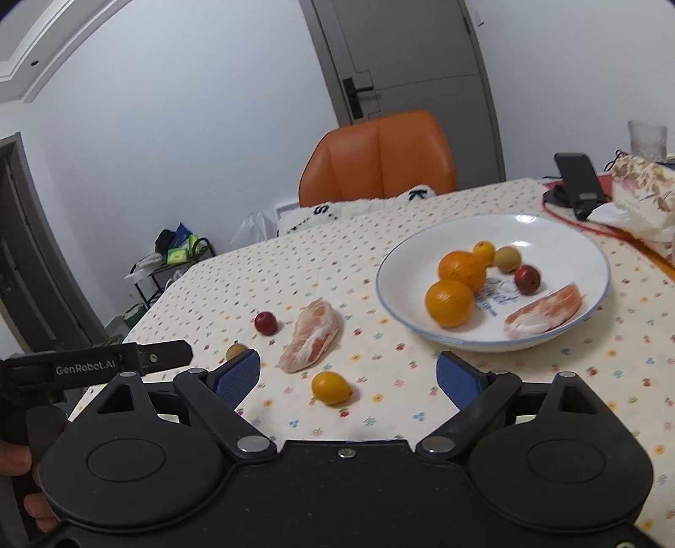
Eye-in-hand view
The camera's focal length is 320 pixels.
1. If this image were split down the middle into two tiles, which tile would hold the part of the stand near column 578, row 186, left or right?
right
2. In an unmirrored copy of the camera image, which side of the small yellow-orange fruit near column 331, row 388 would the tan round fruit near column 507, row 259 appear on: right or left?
right
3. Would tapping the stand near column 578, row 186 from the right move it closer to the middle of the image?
yes
